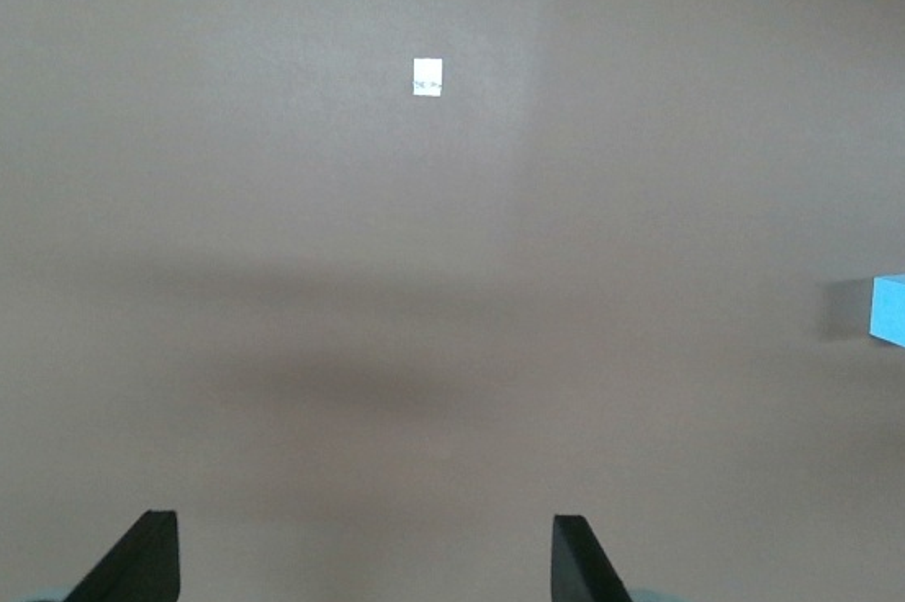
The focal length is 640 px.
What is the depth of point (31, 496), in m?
0.60
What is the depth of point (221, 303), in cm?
57.2
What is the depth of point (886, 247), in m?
0.60
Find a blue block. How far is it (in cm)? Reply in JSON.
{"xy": [899, 296], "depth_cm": 59.1}
